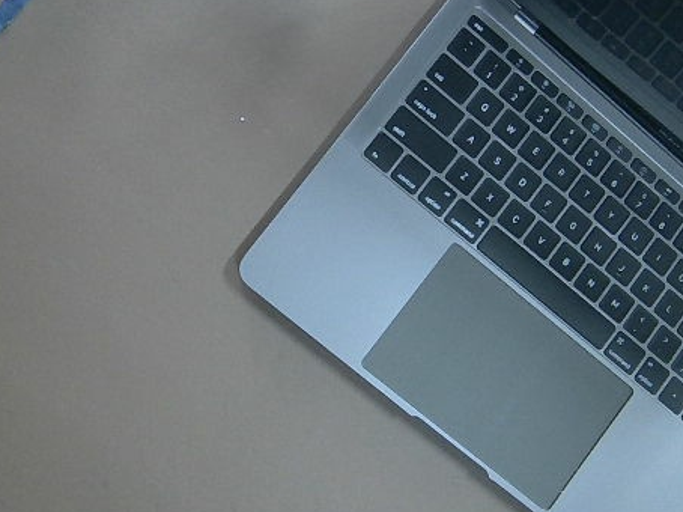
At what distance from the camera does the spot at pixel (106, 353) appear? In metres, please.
That's 0.359 m.
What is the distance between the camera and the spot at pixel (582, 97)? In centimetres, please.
The camera is 40.5 cm from the spot at pixel (582, 97).
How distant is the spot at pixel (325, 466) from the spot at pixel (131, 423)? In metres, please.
Estimated: 0.106 m.
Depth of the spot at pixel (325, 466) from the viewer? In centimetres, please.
It's roughly 38.3 cm from the lens.
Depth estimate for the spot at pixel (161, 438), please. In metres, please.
Around 0.366 m.
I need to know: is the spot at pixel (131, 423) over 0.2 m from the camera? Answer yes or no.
yes
